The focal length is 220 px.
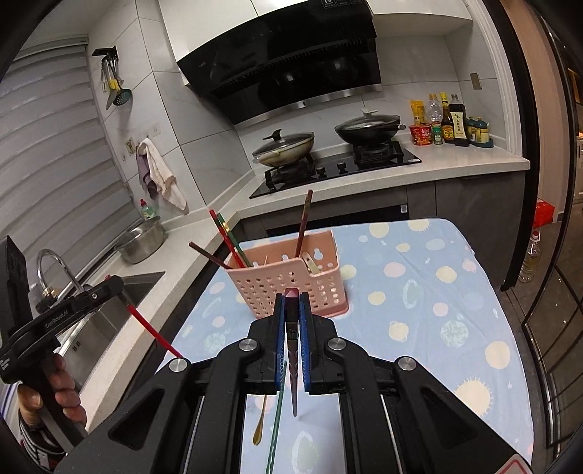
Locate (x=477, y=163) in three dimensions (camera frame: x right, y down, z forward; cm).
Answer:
(70.3, -31.1, 60.2)

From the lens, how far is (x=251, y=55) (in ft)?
2.388

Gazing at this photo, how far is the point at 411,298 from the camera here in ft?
1.191

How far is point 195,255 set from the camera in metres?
0.679

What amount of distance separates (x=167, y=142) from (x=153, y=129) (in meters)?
0.108

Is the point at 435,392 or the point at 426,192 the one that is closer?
the point at 435,392

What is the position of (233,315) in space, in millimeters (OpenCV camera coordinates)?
(-133, 156, 476)

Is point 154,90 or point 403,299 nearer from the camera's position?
point 403,299

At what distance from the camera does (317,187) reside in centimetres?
83.6

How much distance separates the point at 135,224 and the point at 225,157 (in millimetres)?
624

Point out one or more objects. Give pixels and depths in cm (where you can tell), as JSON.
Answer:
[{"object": "dark maroon chopstick", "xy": [293, 365]}, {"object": "green chopstick", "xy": [237, 245], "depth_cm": 40.6}, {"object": "pink perforated utensil holder", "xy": [288, 281], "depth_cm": 35.9}]

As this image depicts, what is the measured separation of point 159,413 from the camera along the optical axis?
0.040m

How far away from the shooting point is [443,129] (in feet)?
2.853

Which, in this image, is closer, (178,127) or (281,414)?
(281,414)

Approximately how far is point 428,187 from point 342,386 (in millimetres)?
851

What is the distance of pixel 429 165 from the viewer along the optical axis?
2.316 feet

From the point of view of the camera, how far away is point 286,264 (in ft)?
1.115

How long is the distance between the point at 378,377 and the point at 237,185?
123.4 cm
